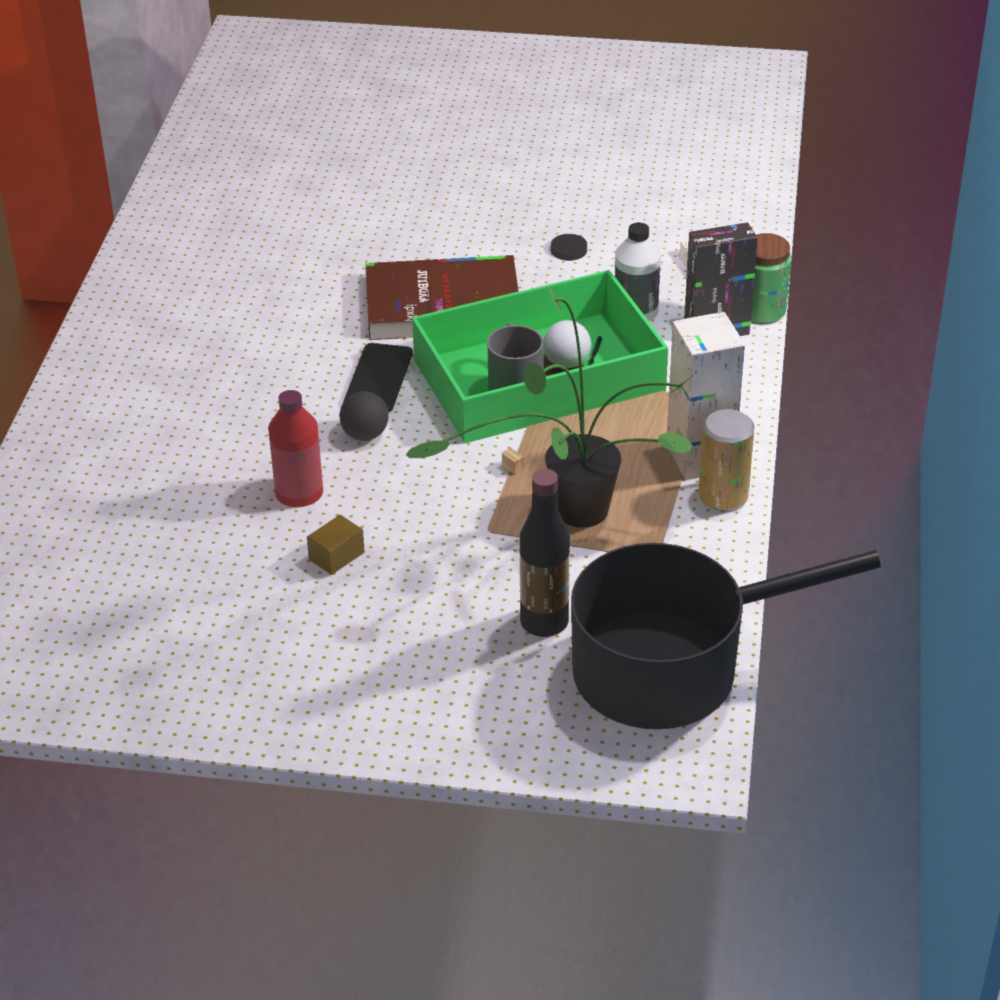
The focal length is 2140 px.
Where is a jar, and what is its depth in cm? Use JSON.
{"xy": [771, 278], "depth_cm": 302.5}
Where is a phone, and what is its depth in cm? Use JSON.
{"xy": [381, 371], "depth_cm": 299.7}
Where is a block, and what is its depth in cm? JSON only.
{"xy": [512, 461], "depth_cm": 282.5}
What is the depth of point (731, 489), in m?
2.752
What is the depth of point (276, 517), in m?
2.781
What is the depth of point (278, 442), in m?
2.729
